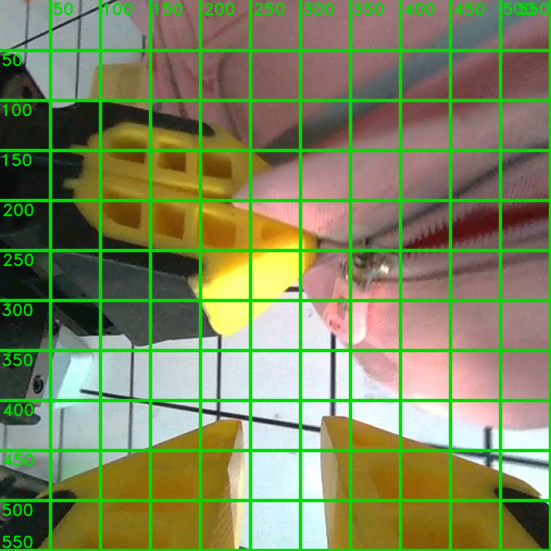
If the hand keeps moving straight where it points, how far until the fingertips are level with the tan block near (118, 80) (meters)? 0.366
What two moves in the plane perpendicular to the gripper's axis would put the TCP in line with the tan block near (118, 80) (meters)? 0.136 to the left, then 0.043 up
